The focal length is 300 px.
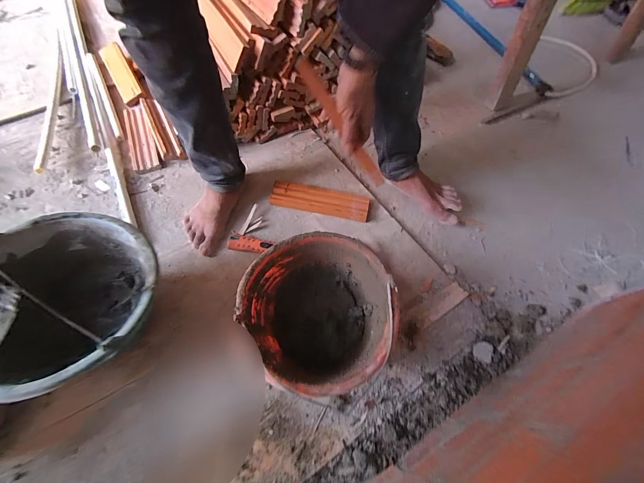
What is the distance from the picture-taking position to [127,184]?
2.411 feet

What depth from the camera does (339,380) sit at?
406 millimetres

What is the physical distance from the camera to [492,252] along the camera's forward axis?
68.8 cm

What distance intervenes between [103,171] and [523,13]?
3.560 feet

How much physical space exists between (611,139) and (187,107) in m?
1.606

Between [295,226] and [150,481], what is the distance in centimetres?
51.4

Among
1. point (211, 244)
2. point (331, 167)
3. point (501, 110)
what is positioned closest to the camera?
point (211, 244)

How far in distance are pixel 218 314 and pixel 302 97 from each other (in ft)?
1.811

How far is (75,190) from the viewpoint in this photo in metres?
0.731

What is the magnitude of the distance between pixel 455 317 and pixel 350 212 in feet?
1.028

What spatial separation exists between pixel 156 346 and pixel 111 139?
0.565m

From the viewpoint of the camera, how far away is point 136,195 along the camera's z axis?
0.727 meters

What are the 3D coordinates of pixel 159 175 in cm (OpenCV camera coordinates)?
(-40.9, -16.7, 76.3)

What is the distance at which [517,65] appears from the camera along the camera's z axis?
2.606 feet

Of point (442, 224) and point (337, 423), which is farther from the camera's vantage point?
point (442, 224)

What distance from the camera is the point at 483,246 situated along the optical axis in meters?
0.694

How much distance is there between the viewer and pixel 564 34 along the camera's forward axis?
120.8 centimetres

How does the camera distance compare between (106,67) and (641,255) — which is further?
(106,67)

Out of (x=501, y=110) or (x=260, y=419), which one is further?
(x=501, y=110)

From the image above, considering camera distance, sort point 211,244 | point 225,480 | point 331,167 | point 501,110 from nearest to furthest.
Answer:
1. point 225,480
2. point 211,244
3. point 331,167
4. point 501,110

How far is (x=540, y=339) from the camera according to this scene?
1.959ft

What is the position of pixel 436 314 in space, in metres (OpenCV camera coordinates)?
(0.229, 0.146, 0.605)

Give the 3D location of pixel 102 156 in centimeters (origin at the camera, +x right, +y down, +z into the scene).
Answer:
(-55.7, -21.6, 77.1)
